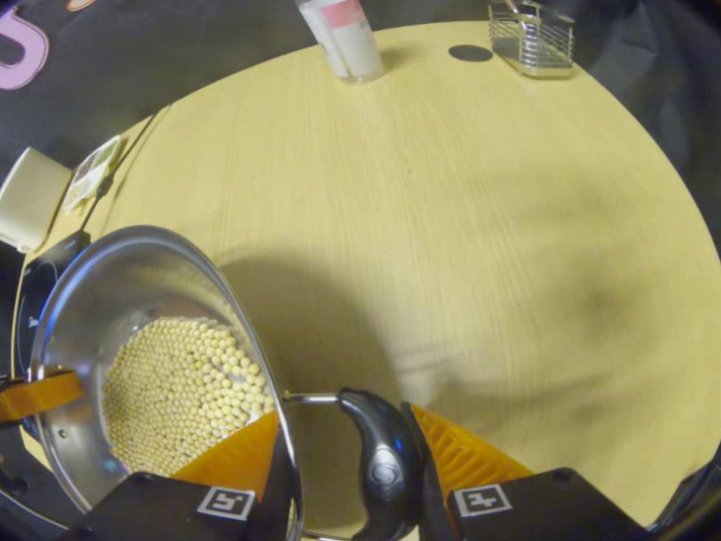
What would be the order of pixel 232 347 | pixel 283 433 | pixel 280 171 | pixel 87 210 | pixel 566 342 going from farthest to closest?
pixel 87 210
pixel 280 171
pixel 232 347
pixel 566 342
pixel 283 433

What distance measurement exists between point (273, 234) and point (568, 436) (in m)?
0.25

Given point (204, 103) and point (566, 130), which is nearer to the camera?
point (566, 130)

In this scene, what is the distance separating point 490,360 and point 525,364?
21 mm

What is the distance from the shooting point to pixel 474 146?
0.21m

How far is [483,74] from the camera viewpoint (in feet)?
0.81

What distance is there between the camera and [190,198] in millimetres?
276

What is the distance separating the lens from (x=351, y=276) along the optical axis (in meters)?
0.20

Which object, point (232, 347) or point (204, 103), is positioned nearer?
point (232, 347)

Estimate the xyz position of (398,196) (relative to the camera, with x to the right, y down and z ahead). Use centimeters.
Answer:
(2.7, -5.8, 21.3)

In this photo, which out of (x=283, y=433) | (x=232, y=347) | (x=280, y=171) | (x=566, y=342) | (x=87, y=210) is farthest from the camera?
(x=87, y=210)

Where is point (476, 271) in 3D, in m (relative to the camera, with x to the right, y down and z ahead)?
(0.069, 0.001, 0.179)

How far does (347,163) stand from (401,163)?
4.4cm

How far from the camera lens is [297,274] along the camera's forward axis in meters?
0.21

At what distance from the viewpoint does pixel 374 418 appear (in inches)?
3.92

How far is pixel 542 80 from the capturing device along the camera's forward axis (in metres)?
0.23

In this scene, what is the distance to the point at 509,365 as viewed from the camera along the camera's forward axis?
15.4cm

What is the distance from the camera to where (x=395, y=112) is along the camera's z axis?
250 millimetres

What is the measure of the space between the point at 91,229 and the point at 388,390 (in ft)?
1.48

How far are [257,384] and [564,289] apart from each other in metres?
0.20

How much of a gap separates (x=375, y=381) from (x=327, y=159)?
195 millimetres

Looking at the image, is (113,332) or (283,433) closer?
(283,433)

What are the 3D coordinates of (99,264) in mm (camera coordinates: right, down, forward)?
(-190, -7, 174)
